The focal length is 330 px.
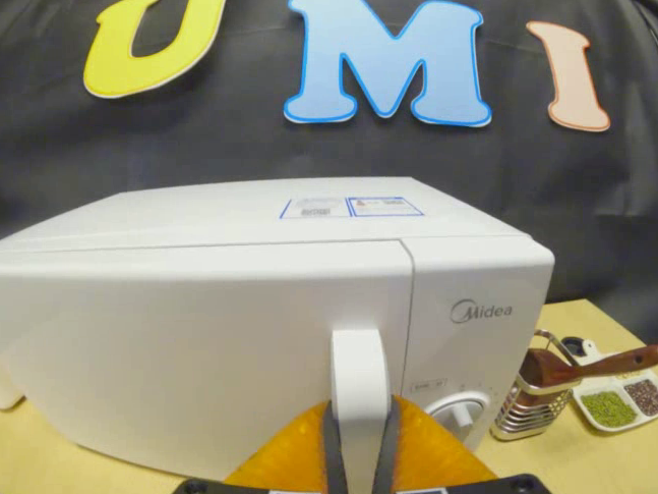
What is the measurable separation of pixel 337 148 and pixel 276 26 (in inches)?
10.96

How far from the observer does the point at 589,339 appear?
1.244ft

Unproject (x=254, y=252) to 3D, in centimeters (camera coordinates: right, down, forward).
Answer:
(-3.2, 0.2, 13.7)

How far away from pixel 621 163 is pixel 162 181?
909 mm

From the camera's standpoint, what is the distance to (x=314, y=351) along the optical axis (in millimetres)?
140

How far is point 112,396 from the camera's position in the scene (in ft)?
0.51

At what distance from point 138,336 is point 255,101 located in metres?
0.46

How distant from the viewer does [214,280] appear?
0.13 m

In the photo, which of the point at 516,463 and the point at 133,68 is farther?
the point at 133,68

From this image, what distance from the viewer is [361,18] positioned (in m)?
0.43

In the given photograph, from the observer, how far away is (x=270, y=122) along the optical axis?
48.3cm

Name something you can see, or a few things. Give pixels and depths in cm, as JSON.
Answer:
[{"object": "brown utensil", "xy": [549, 369], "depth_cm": 23.3}, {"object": "white microwave", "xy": [191, 341], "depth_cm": 13.7}]

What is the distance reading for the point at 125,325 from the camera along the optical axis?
0.13 m

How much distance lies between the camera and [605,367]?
0.18 metres

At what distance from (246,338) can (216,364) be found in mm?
26

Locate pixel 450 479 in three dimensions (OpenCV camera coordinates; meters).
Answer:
(0.035, 0.080, 0.069)

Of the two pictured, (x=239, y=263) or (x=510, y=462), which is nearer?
(x=239, y=263)

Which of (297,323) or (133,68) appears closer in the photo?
(297,323)
